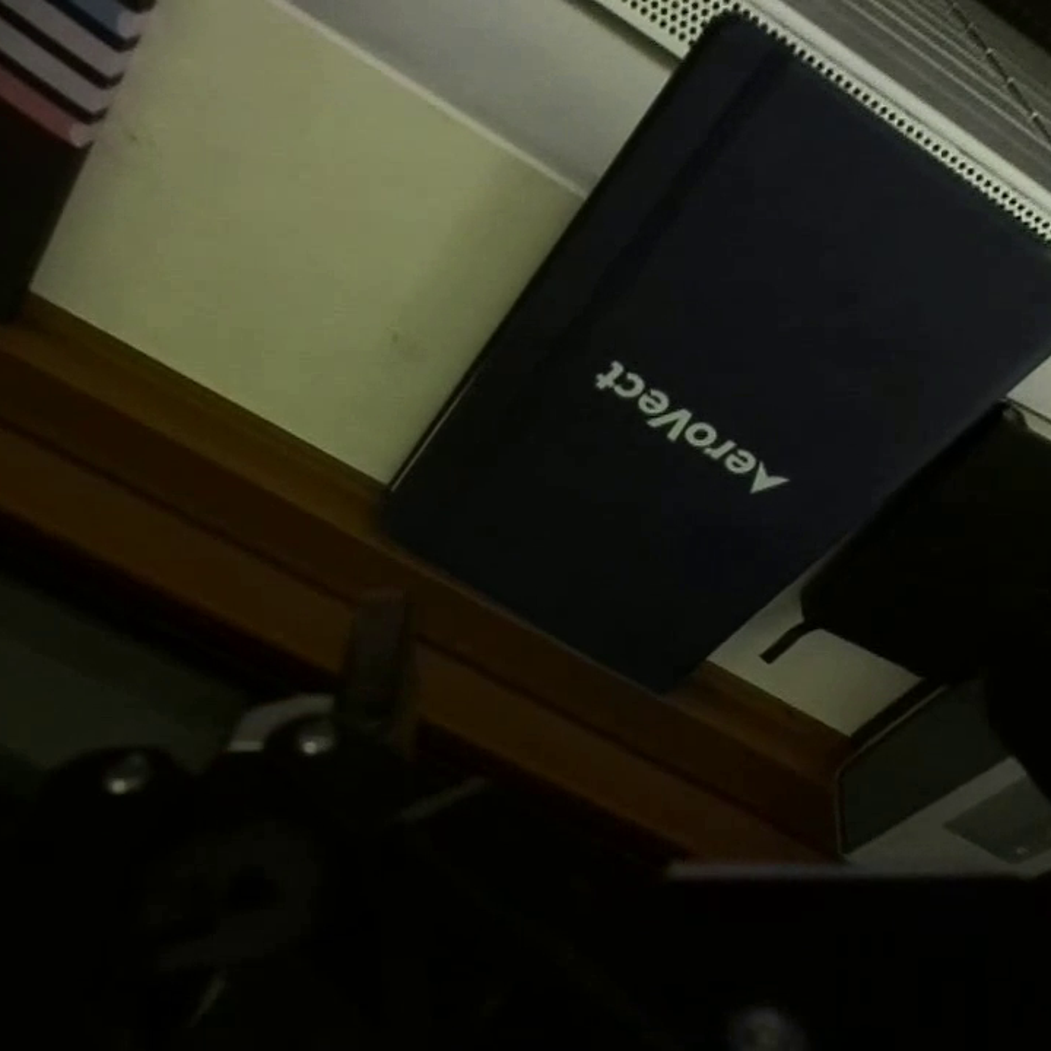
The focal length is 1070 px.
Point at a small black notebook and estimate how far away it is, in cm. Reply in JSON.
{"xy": [793, 304], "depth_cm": 32.7}
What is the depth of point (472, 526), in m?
0.400
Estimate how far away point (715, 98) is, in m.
0.297
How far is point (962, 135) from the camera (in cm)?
48.0
